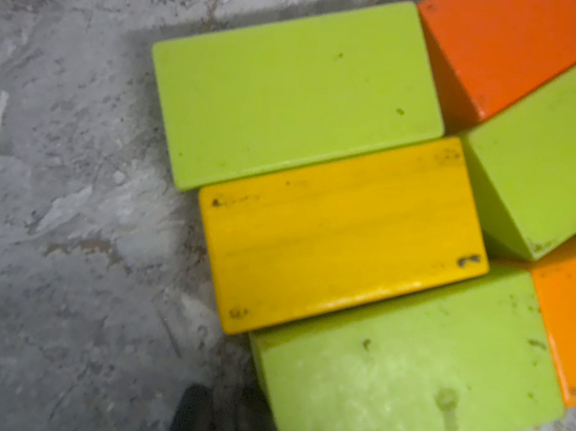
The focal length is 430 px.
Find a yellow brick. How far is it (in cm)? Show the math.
Position in the image: (327, 237)
Edge pixels: (211, 262), (474, 208)
Apparent size = √((474 − 211)² + (262 − 208)²) = 268 px
Physical size ≈ 5.5 cm
Distance from the camera = focal length × physical size ÷ apparent size = 430 × 5.5 ÷ 268 = 8.8 cm
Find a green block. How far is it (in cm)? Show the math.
Position in the image: (288, 94)
Edge pixels: (163, 117), (429, 64)
Apparent size = √((429 − 163)² + (117 − 64)²) = 271 px
Physical size ≈ 5.7 cm
Distance from the camera = focal length × physical size ÷ apparent size = 430 × 5.7 ÷ 271 = 9.0 cm
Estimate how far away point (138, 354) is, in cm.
9.1
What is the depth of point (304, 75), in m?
0.089
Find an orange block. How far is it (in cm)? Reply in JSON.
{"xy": [531, 11], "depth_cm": 9.5}
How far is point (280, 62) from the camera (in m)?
0.089
